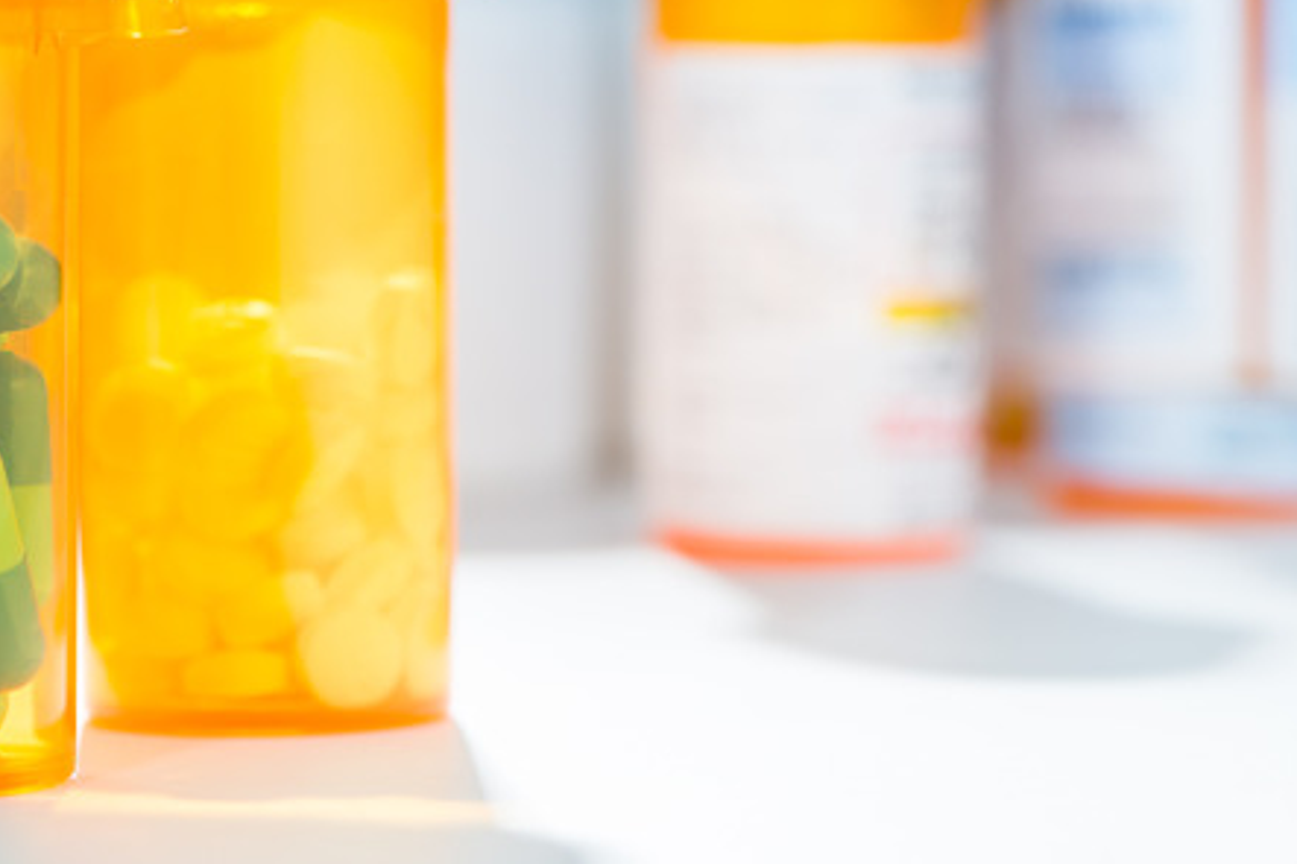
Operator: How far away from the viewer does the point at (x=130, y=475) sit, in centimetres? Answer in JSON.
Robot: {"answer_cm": 37.9}
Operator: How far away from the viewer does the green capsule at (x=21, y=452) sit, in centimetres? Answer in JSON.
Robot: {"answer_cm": 35.6}
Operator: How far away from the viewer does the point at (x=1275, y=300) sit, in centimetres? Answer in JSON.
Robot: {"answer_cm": 49.4}
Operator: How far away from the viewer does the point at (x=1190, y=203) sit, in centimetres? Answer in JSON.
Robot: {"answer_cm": 49.3}
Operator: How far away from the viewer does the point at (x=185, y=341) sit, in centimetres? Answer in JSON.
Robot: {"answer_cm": 37.9}
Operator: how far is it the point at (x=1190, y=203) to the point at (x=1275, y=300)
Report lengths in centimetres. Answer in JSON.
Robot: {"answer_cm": 1.4}
